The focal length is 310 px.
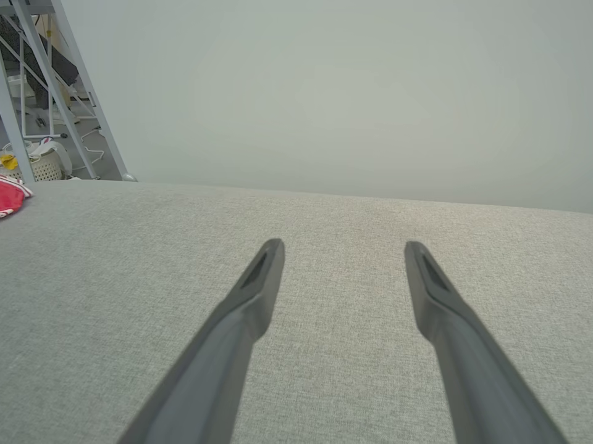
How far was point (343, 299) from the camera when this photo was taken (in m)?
0.258

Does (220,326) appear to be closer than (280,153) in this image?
Yes

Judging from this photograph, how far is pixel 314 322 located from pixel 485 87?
45.2 cm

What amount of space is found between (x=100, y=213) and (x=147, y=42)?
38.1 centimetres

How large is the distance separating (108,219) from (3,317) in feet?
0.485

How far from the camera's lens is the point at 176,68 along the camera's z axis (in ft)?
1.991

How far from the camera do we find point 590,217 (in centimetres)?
35.1

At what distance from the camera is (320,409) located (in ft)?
0.623

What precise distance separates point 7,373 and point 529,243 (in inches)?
18.97

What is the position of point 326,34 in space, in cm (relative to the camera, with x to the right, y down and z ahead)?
(4.8, -30.2, 48.2)

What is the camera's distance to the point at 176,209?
40.6 centimetres

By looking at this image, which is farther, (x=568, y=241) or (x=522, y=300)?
(x=568, y=241)

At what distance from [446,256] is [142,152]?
0.719m

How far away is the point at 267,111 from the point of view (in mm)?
591

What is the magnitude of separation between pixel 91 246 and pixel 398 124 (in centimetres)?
47.7

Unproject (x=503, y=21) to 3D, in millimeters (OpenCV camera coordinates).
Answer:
(292, -285, 389)

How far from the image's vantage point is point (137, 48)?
24.11 inches

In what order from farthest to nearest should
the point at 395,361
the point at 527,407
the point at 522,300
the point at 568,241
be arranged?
1. the point at 568,241
2. the point at 522,300
3. the point at 395,361
4. the point at 527,407

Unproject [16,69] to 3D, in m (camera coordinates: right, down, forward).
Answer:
(-1.636, -0.895, 1.880)

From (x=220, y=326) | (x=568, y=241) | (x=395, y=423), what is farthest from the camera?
(x=568, y=241)

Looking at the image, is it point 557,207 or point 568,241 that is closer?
point 568,241

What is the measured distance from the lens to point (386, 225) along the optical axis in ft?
1.151

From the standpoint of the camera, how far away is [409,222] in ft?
1.158
